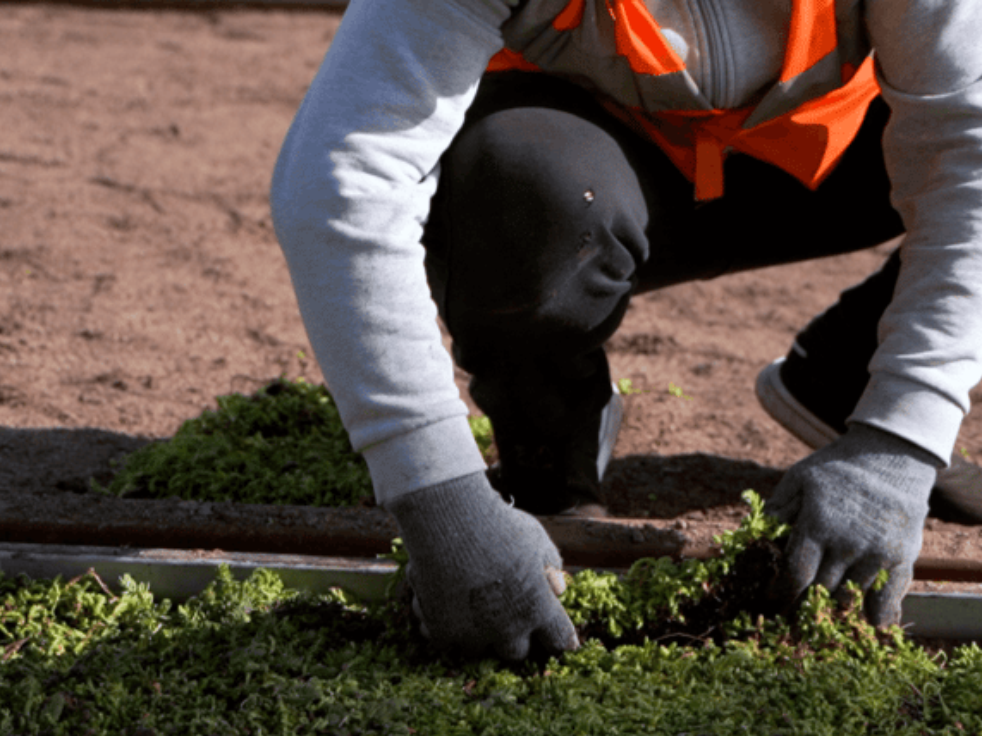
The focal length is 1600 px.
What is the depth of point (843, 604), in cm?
127.9
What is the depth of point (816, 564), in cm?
124.8
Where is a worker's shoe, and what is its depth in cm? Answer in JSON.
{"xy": [816, 432], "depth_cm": 162.0}
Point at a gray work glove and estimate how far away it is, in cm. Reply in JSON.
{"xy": [855, 518], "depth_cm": 124.1}
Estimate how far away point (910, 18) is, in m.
1.23
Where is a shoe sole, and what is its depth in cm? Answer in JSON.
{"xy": [609, 430], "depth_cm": 160.9}
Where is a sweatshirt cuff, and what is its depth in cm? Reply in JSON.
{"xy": [423, 458], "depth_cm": 118.3}
